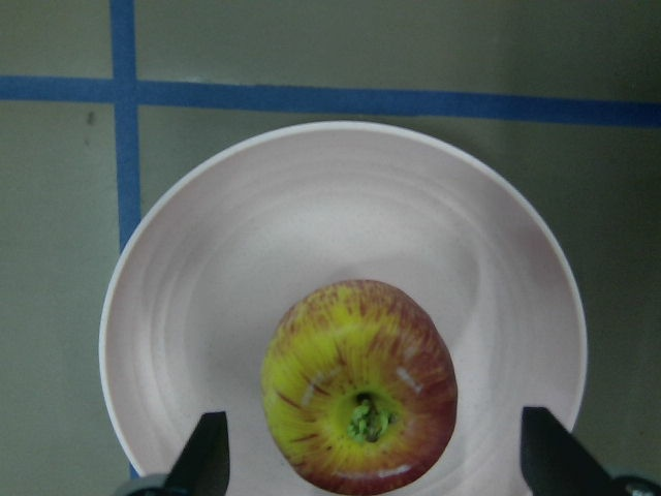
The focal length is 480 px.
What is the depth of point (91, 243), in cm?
21.5
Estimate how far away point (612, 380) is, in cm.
22.3
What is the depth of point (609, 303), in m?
0.215
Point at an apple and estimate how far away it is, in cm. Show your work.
Pixel: (358, 382)
Endpoints: (263, 408), (452, 367)
Span in the image = √((452 - 263)² + (408 - 367)²) = 193 px
Physical span ≈ 6.3 cm
Distance from the camera = focal length · physical span / span in the image = 480 · 6.3 / 193 = 15.7 cm
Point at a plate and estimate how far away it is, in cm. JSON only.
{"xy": [306, 207], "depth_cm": 20.2}
